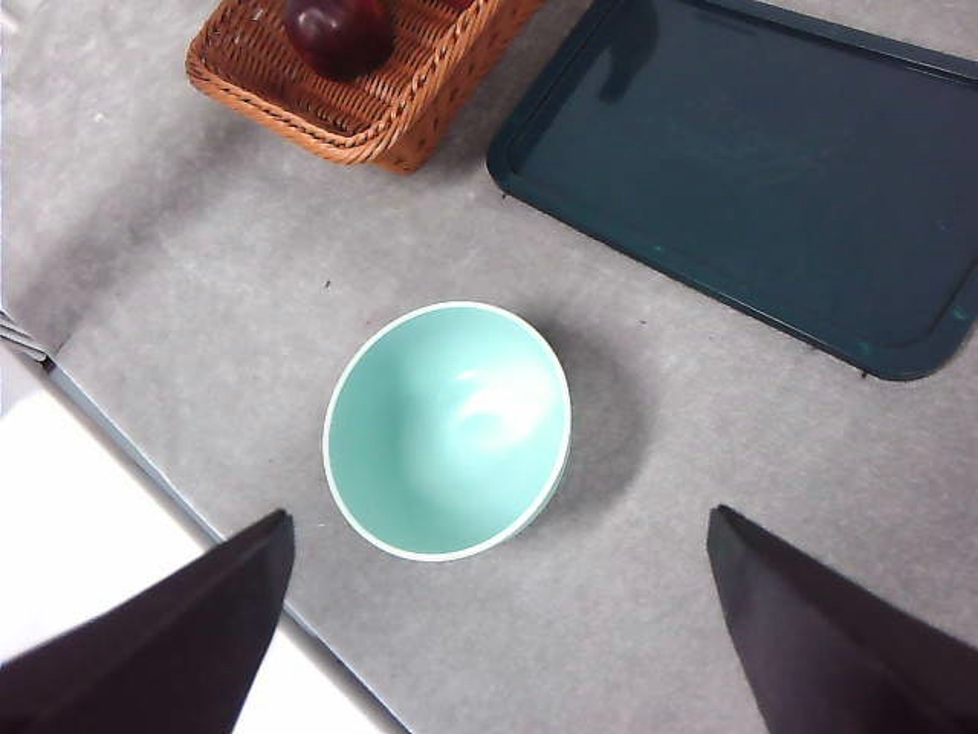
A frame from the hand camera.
Tell the distance of the fingers tips to the basket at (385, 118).
=> The gap is 30.5 cm.
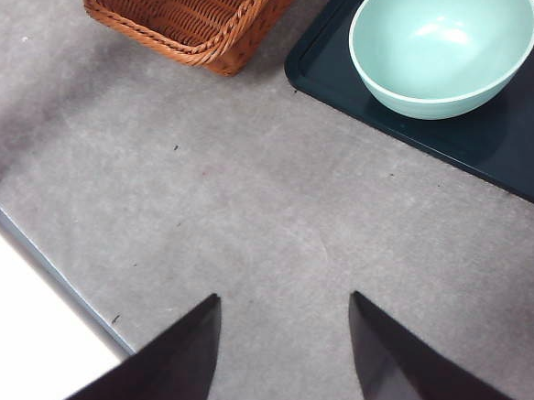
Tell the distance of the fingers tips to the dark tray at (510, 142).
=> The gap is 24.9 cm.
